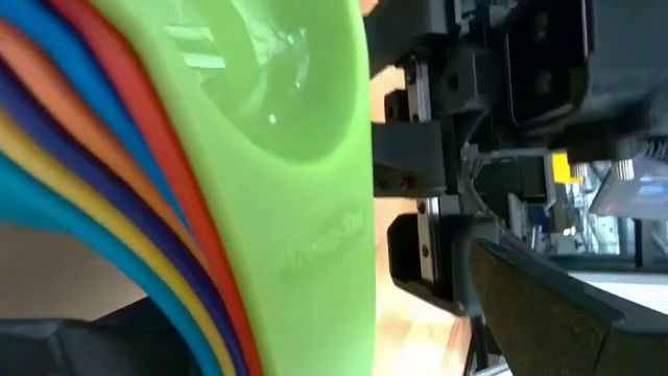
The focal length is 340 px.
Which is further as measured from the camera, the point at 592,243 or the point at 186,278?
the point at 592,243

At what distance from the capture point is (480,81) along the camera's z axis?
0.13 metres

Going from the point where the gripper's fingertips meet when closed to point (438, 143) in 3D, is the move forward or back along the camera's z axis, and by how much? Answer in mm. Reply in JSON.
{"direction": "forward", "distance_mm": 25}

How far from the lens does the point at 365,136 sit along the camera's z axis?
0.295ft

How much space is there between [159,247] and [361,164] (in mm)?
51

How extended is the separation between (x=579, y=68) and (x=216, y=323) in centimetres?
12.4

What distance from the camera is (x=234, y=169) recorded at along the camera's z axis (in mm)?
62

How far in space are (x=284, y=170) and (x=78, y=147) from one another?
3.7 cm

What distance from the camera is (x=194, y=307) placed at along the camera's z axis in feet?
0.21

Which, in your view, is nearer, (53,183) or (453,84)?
(53,183)

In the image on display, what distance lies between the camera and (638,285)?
2.58 metres

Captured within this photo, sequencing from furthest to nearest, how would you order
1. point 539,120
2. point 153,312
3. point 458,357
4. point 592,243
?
1. point 592,243
2. point 458,357
3. point 539,120
4. point 153,312

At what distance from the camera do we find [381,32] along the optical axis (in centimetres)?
14.1

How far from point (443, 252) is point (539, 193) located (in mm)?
781

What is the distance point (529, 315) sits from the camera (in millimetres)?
77

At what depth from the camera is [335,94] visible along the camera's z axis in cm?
8.4

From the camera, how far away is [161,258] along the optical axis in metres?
0.07

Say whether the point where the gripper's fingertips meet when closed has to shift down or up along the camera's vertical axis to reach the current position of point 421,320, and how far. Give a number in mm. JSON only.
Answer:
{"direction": "down", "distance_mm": 107}

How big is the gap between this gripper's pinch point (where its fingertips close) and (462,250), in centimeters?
5.1

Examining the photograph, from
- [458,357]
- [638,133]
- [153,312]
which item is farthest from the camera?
[458,357]

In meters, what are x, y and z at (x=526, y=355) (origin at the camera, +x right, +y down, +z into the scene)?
(0.044, 0.038, 0.078)

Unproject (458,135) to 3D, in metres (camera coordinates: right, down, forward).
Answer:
(0.051, -0.024, 0.141)

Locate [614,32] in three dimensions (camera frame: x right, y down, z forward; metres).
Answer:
(0.082, -0.047, 0.098)

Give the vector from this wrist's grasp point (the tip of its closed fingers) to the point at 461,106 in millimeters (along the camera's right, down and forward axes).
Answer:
(40, -54, 26)

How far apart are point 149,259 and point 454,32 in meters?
0.14

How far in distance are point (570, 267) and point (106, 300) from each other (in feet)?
11.45

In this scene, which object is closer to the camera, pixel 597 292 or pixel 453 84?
pixel 597 292
